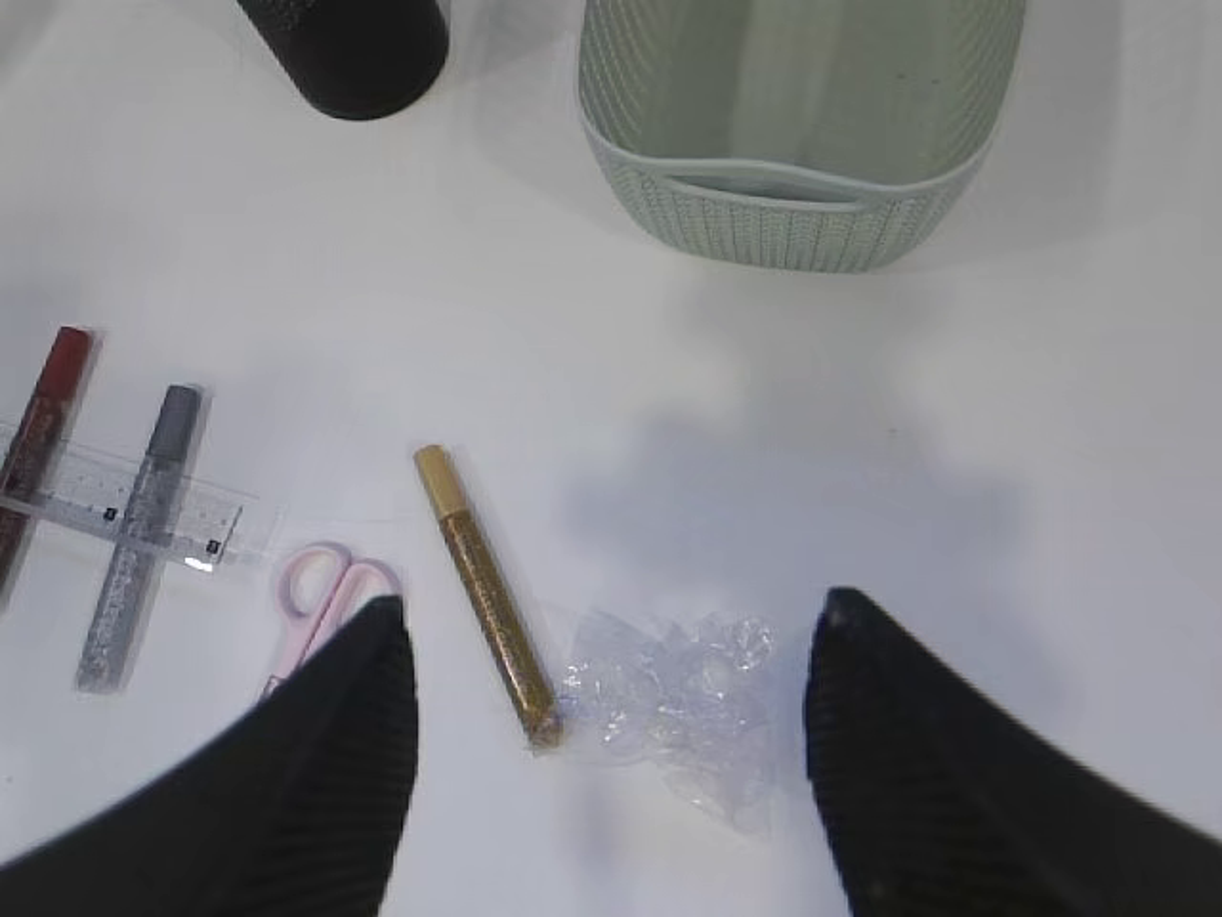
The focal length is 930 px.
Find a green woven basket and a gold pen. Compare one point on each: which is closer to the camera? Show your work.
Green woven basket: at (802, 106), depth ≈ 41.9 cm
Gold pen: at (487, 598), depth ≈ 36.4 cm
Depths: 36.4 < 41.9
Answer: gold pen
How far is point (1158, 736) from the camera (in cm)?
32.9
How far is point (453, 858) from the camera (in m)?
0.35
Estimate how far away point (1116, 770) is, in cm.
32.8
